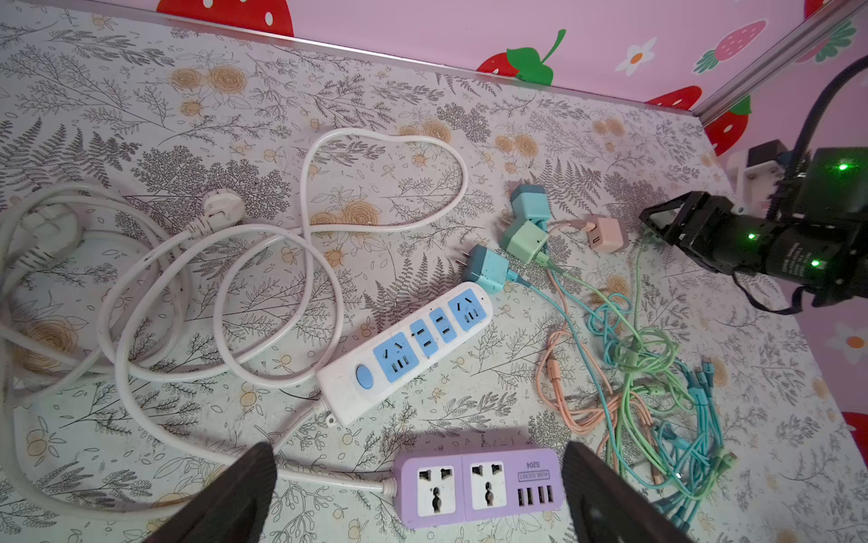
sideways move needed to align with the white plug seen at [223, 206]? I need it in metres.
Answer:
left: 0.185 m
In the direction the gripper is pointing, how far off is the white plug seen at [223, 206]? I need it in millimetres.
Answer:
around 218 mm
